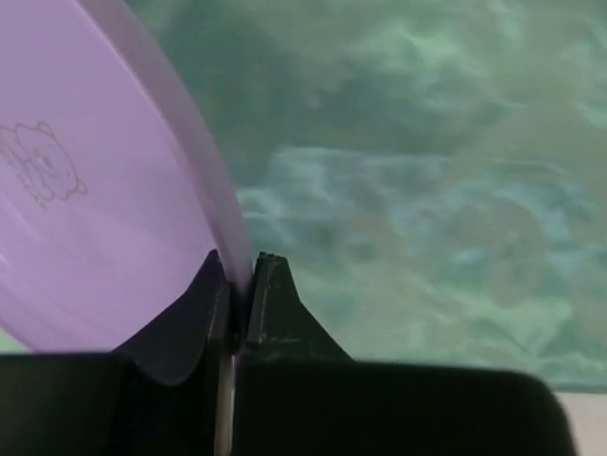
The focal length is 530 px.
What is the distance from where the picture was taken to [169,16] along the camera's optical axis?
269 mm

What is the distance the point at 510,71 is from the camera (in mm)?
295

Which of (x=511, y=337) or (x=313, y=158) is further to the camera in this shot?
(x=511, y=337)

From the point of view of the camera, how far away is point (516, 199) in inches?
12.66

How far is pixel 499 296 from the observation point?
341 mm

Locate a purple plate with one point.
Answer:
[14,149]

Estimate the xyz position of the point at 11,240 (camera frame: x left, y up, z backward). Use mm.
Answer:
(111, -5, -191)

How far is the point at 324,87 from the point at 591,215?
18.2cm

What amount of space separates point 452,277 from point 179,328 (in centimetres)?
26.9

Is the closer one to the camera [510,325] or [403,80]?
[403,80]

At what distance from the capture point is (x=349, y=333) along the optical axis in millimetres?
339

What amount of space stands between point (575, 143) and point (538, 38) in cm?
6.6

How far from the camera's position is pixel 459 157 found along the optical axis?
30.9 cm

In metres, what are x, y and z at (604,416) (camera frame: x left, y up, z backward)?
(-0.210, -0.131, -0.384)

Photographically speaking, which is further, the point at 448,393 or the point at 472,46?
the point at 472,46

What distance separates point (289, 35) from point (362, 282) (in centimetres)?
15.3

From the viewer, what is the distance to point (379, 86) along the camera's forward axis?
291 millimetres

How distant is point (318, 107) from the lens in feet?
0.959
